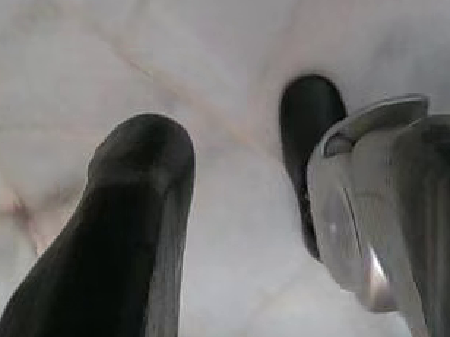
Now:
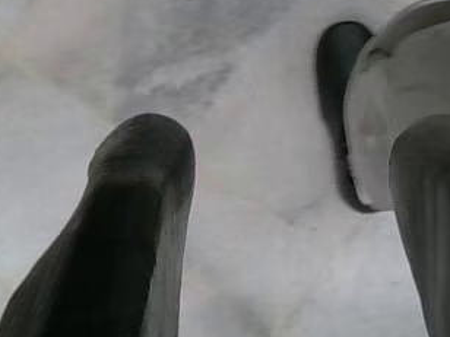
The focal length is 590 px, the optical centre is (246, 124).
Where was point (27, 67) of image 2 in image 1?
[252, 139]
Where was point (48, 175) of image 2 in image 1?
[259, 246]
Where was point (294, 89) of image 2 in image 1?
out of view
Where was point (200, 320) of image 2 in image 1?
out of view
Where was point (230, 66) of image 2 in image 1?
out of view
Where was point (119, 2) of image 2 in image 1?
[354, 83]
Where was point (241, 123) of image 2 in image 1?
out of view
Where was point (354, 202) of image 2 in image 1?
out of view
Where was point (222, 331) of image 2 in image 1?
out of view
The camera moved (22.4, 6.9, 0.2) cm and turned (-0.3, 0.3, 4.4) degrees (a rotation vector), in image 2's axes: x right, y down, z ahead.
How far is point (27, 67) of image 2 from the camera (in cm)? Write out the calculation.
In image 1: (252, 139)
Lens distortion: small
Without the rotation = (252, 139) rotated by (0.3, -0.3, -4.4) degrees = (250, 136)
Parallax in x = 250 - 27 = 223 px
Pixels from centre = 250 - 246 = 4 px
Depth = (focal length · move right - pixels from centre · move ahead) / parallax = (590 · 22.4 - 4 · 0.2) / 223 = (13216 - 0.8) / 223 = 13215.2 / 223 = 59.3 cm
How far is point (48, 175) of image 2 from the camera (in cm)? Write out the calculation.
In image 1: (259, 246)
Lens distortion: small
Without the rotation = (259, 246) rotated by (0.3, -0.3, -4.4) degrees = (265, 242)
Parallax in x = 265 - 48 = 217 px
Pixels from centre = 265 - 246 = 19 px
Depth = (focal length · move right - pixels from centre · move ahead) / parallax = (590 · 22.4 - 19 · 0.2) / 217 = (13216 - 3.8) / 217 = 13212.2 / 217 = 60.9 cm
